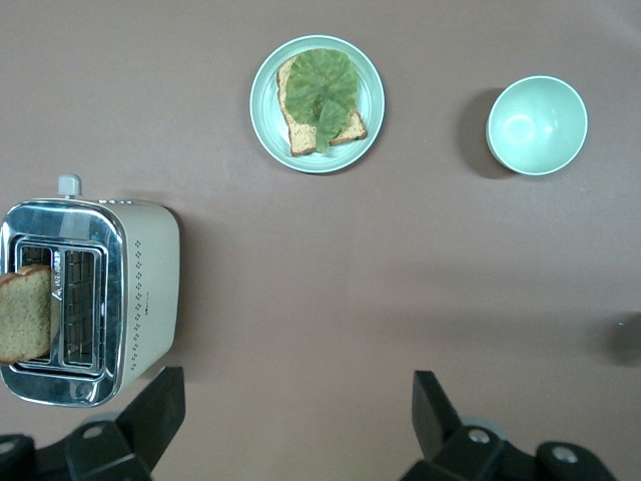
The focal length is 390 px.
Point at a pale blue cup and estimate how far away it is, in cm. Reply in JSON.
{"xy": [537, 120], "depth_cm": 57.1}
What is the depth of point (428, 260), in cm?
61.2
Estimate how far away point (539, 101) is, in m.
0.559
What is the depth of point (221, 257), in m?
0.625
